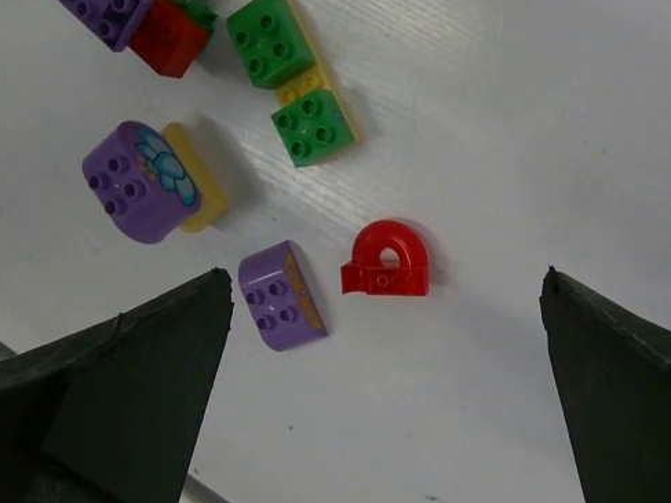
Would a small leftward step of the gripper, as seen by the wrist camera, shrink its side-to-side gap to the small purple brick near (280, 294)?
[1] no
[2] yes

2

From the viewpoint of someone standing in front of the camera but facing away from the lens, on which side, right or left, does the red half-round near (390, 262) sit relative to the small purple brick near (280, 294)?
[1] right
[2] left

1

